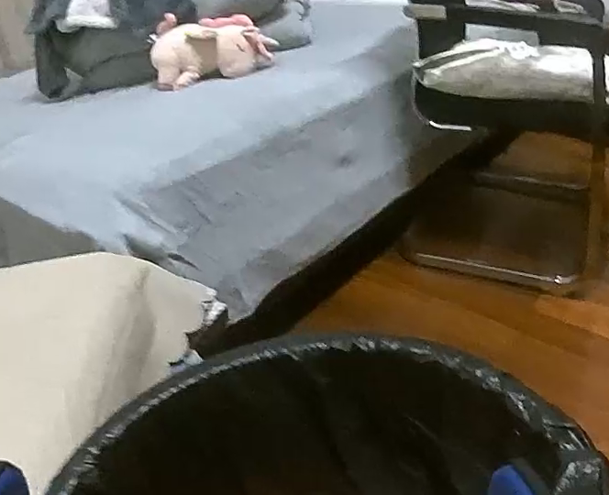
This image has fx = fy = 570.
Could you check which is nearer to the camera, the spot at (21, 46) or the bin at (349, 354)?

The bin at (349, 354) is the nearer one.

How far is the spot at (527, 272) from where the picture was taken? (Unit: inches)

Its depth is about 49.9 inches.

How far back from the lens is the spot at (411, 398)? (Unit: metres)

0.385 metres, roughly.

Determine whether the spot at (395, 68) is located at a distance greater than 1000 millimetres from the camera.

Yes.

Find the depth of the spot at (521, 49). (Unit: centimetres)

I'd estimate 121.7 centimetres.

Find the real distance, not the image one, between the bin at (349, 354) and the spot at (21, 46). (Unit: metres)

Straight line: 2.804 metres.

